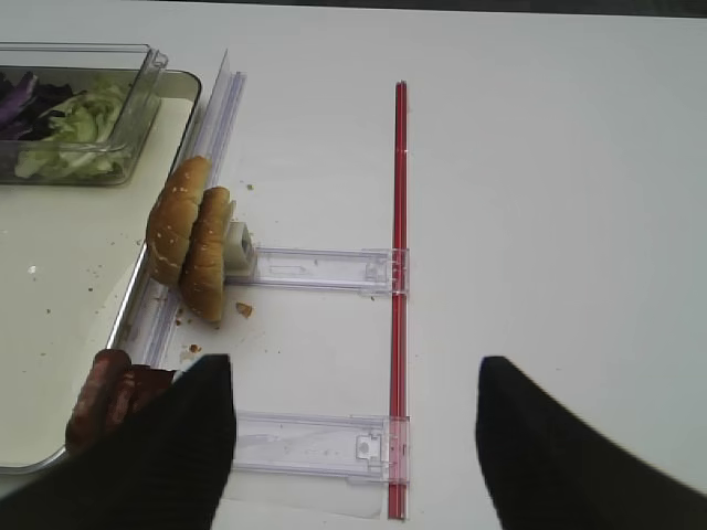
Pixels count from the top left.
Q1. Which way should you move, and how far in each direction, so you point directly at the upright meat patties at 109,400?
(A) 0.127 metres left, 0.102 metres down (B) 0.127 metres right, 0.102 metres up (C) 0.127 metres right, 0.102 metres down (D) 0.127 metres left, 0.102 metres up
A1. A

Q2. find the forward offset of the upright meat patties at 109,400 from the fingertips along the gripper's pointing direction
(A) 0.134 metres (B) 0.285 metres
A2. A

